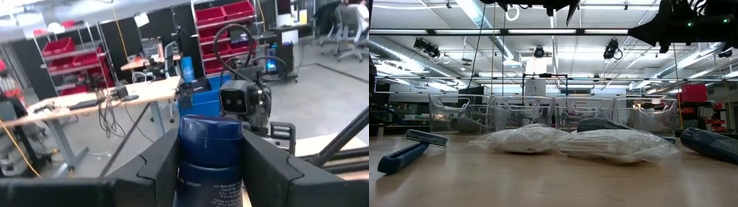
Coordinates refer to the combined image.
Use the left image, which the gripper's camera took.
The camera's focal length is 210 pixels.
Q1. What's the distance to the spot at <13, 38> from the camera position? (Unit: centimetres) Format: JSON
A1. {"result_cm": 462.1}

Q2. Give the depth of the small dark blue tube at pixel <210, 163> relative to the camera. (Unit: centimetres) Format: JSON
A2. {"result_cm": 8.8}

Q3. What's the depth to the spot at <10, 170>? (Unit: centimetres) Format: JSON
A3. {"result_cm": 226.2}

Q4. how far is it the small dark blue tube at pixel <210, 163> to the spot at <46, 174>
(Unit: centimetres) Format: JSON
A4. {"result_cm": 290.2}

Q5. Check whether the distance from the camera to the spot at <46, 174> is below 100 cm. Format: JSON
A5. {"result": false}

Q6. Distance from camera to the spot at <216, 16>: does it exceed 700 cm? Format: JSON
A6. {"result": false}

